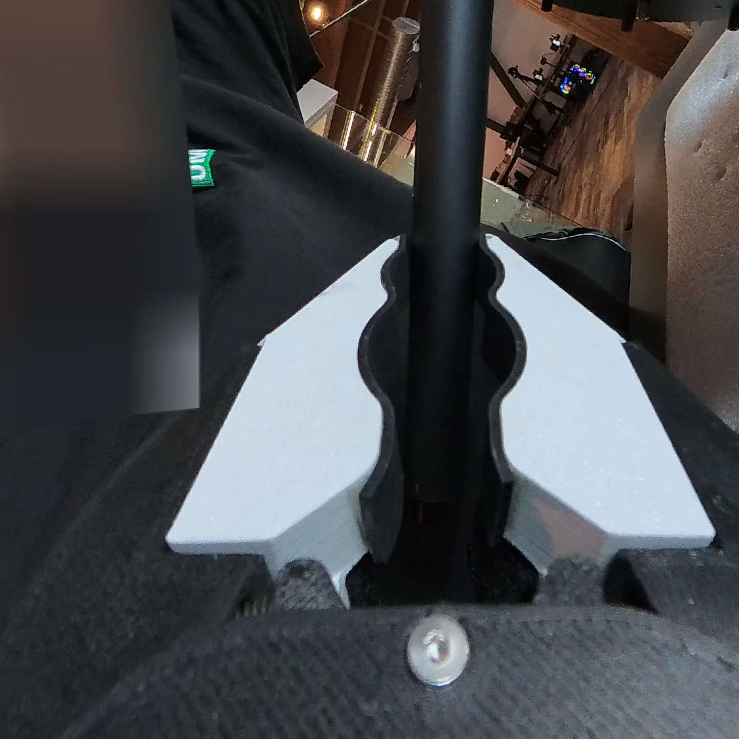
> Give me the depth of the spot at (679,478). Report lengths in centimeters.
Approx. 6.8 centimeters
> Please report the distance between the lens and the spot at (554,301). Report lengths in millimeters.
Approx. 100 millimeters
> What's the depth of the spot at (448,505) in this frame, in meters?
Approx. 0.153 meters
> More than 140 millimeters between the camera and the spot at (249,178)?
Yep
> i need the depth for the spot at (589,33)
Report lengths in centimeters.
Approx. 268.5 centimeters
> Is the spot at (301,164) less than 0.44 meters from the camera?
Yep
